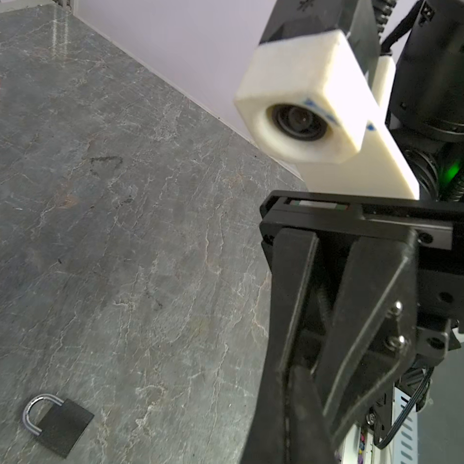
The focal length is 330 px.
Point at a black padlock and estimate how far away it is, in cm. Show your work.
Pixel: (56, 424)
Edge pixels: (27, 403), (79, 437)
Size in pixels = sqrt((79 - 27)^2 + (437 - 403)^2) = 62 px
Real size ≈ 5.1 cm
Distance from the camera = focal length * real size / size in pixels = 330 * 5.1 / 62 = 27.1 cm
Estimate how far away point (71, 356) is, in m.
0.310
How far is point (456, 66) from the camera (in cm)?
15.2
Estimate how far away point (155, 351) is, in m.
0.347
